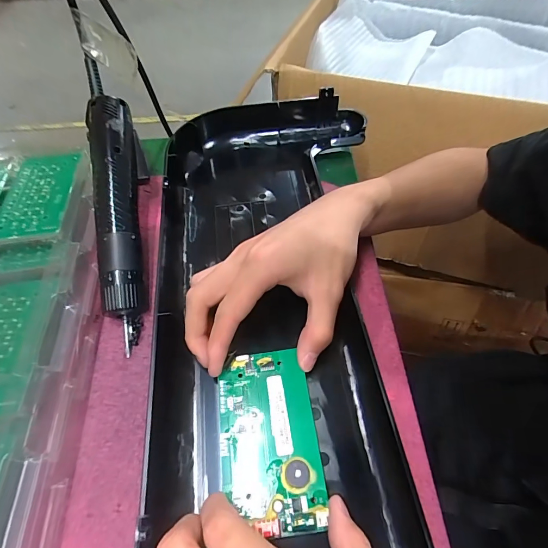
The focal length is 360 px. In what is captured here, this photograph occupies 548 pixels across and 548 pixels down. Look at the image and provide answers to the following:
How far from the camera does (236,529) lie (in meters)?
0.157

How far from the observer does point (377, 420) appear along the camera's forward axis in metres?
0.233

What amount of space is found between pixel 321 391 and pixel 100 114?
29.2 cm

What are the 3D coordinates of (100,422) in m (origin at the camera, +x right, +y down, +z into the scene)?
(-0.118, 0.101, 0.244)

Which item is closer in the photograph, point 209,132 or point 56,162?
point 56,162

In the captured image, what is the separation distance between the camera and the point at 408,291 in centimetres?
60.4

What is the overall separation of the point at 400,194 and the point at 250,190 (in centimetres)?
15.2

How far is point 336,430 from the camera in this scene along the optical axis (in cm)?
23.2

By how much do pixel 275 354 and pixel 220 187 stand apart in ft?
0.654

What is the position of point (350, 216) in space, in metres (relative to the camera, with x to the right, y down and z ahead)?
(0.056, -0.042, 0.260)

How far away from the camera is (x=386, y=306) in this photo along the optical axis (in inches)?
11.21

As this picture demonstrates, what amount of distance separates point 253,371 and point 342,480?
0.282 feet

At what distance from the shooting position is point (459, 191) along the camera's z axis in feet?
1.129

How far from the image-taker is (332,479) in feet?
0.700

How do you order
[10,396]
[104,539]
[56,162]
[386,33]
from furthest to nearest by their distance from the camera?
[386,33]
[56,162]
[10,396]
[104,539]

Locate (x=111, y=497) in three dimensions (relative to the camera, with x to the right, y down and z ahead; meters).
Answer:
(-0.099, 0.136, 0.217)

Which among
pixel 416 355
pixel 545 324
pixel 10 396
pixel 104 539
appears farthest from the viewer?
pixel 416 355

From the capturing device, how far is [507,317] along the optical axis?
1.928 feet

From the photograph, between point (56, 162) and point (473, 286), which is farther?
point (473, 286)

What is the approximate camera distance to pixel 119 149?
0.305 metres

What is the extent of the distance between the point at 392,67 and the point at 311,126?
11.66 inches

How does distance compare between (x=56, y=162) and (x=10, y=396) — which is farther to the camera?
(x=56, y=162)

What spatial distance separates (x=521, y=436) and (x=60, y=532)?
1.316 ft
